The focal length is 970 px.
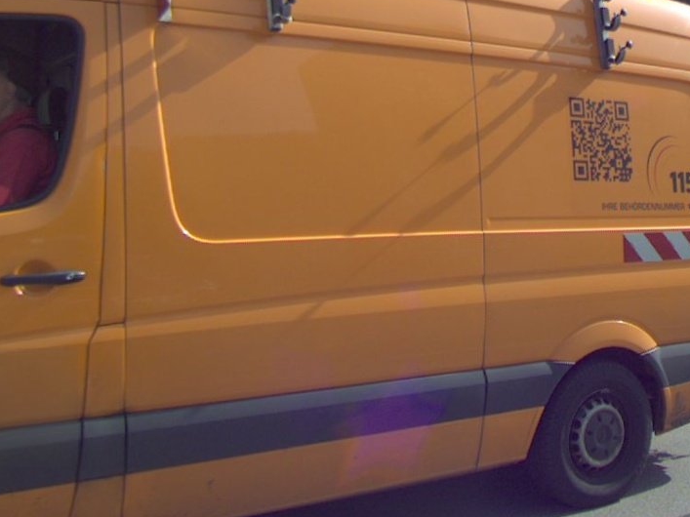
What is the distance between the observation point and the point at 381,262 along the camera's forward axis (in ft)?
13.2

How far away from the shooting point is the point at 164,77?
12.0 ft

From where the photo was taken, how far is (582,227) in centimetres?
455

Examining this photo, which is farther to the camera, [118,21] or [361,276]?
[361,276]

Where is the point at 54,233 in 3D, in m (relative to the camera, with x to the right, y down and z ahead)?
(-0.96, -0.09, 3.49)

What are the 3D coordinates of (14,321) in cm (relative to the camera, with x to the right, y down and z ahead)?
(-105, 19, 342)

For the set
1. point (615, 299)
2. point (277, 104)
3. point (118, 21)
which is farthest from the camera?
point (615, 299)

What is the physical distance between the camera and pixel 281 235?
3.83 meters

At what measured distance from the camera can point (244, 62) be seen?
12.5 ft

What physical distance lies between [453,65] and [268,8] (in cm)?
88

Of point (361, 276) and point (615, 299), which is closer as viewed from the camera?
point (361, 276)

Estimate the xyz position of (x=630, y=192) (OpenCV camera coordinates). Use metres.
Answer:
(1.44, -0.31, 4.72)

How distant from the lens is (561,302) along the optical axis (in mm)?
4434

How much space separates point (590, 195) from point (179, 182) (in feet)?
6.57

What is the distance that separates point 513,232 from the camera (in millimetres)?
4349

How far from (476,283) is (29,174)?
5.96ft

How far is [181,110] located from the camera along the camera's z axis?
12.1 ft

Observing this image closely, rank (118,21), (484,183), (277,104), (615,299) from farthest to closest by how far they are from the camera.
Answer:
(615,299)
(484,183)
(277,104)
(118,21)

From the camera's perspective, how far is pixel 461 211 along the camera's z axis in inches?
167

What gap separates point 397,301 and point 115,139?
1.26 m

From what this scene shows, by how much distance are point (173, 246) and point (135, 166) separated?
308 millimetres

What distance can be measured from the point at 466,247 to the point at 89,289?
1.57 meters

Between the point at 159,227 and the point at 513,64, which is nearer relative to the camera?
the point at 159,227
